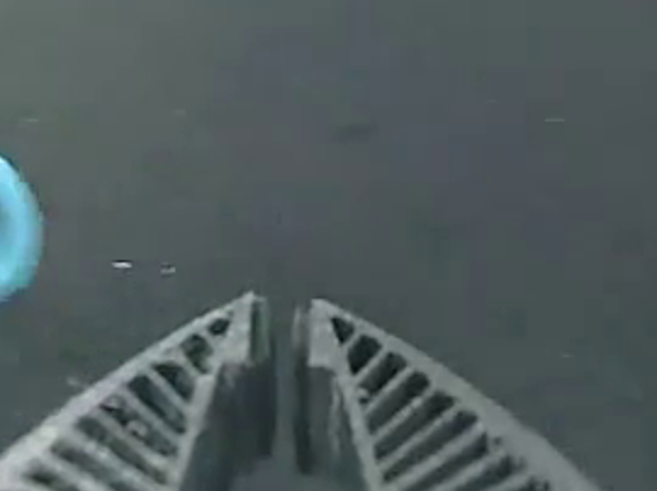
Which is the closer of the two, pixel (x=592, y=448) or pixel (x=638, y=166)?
pixel (x=592, y=448)
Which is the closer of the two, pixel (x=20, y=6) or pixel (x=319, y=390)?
pixel (x=319, y=390)
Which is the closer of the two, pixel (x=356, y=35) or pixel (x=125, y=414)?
pixel (x=125, y=414)
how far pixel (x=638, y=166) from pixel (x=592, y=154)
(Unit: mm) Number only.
16
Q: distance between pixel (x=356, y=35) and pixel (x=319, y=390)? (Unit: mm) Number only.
312
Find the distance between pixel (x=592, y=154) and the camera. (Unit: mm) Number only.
371
